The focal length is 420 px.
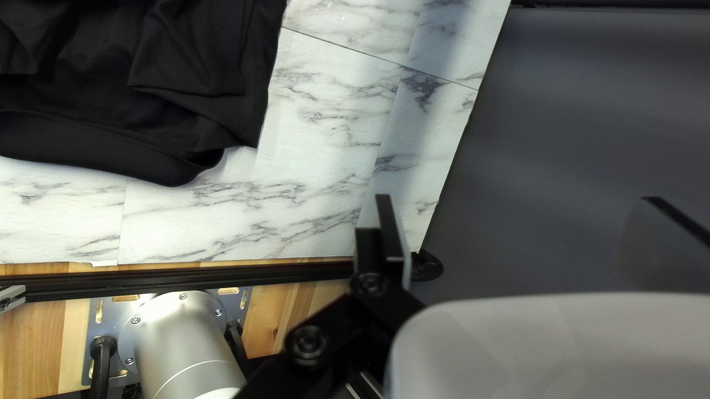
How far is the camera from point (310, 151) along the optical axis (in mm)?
509

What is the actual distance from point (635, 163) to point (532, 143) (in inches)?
5.01

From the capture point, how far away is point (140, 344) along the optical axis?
17.40 inches

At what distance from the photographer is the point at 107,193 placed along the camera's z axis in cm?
39.5

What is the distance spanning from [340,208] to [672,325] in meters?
0.506

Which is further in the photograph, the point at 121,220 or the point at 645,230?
the point at 121,220

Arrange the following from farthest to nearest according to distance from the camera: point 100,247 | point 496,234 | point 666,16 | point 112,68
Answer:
point 496,234
point 666,16
point 100,247
point 112,68

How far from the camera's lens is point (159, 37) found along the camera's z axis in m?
0.349

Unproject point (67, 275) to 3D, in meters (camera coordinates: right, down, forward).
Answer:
(-0.287, 0.076, 0.403)

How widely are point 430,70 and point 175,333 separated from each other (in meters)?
0.450

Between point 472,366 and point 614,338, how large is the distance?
0.98 inches

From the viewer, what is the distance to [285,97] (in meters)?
0.464

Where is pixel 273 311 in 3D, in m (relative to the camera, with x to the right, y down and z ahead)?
(-0.115, 0.159, 0.583)

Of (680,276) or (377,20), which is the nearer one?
(680,276)

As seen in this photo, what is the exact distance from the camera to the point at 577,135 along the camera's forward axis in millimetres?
547

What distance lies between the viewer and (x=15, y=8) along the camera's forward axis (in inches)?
11.68

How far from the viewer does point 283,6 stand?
1.344 feet

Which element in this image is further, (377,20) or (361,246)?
(377,20)

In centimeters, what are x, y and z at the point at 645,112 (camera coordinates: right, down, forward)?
(33.2, -10.0, 49.1)

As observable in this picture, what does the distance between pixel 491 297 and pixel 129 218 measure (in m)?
0.505

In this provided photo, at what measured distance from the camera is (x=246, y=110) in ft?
1.371

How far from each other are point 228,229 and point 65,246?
16.2 centimetres

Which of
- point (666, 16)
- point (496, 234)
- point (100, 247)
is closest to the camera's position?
point (100, 247)
